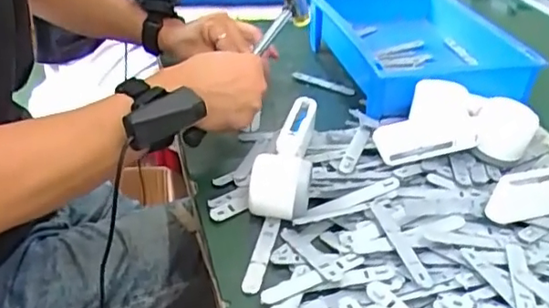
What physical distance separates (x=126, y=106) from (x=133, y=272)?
0.704ft

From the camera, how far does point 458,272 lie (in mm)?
471

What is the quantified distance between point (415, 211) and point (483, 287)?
9.5 cm

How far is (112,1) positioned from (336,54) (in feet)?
1.18

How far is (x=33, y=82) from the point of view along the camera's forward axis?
139.8 centimetres

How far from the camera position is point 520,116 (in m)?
0.61

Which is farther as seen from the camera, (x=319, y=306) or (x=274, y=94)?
(x=274, y=94)

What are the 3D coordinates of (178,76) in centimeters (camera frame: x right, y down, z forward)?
(-9.3, -7.6, 56.5)

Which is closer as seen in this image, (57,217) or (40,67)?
(57,217)

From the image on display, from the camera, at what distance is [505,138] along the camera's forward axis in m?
0.62

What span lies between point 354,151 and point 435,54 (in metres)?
0.34

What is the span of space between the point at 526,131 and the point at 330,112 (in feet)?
0.92

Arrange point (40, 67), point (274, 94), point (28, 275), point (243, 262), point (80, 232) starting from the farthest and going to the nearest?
point (40, 67) > point (274, 94) > point (80, 232) > point (28, 275) > point (243, 262)

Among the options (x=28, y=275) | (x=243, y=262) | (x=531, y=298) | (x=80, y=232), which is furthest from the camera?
(x=80, y=232)

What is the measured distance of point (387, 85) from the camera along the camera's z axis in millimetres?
685

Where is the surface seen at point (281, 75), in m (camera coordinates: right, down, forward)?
(0.010, -0.120, 0.885)

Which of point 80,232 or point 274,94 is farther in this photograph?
point 274,94

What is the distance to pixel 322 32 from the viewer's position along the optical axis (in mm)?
928

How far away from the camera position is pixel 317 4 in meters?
0.89

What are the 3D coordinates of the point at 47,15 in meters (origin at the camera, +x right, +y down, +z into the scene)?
(-0.337, -0.205, 0.864)

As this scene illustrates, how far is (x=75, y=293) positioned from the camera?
0.60 meters

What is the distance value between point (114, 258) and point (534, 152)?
0.49 m

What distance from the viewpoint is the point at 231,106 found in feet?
1.98
